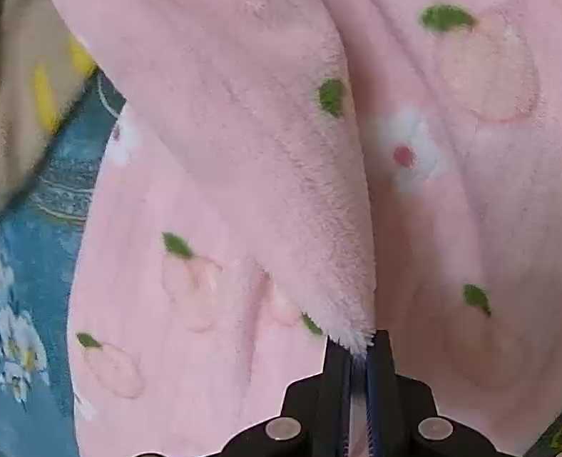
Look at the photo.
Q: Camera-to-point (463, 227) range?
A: 15.9 cm
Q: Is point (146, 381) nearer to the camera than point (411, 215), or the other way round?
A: Point (411, 215)
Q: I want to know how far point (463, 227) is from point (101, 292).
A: 19.3 cm
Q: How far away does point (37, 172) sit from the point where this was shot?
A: 30.8 cm
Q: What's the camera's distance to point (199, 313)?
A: 20.3 cm
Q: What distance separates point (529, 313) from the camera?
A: 15.4 cm
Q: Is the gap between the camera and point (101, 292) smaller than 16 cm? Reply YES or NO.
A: NO
